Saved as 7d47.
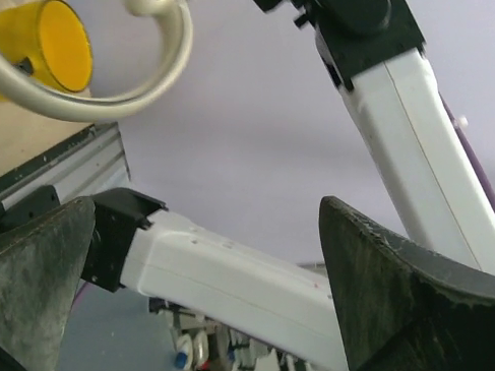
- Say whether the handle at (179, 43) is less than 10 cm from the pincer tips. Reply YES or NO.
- YES
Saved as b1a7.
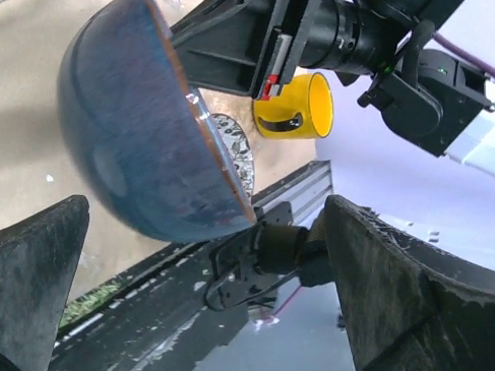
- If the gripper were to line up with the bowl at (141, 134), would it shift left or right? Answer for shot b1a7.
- Left
